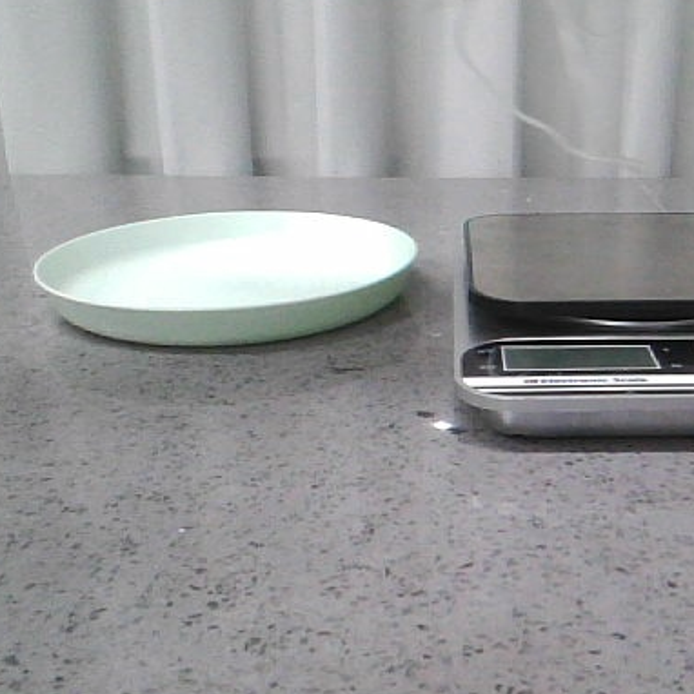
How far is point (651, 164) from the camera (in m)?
0.760
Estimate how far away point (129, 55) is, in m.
0.800
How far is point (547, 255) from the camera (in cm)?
84.7
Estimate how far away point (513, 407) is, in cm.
28.6
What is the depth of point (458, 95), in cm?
75.1
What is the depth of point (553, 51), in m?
0.803
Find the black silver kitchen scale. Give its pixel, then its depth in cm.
(613, 346), 32.6 cm
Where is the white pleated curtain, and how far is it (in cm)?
(475, 77), 73.6 cm
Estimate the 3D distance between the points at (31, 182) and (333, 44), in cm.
28.8
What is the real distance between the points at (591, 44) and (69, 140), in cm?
45.9
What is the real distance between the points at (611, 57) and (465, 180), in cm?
16.5
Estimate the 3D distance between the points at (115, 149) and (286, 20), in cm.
19.4
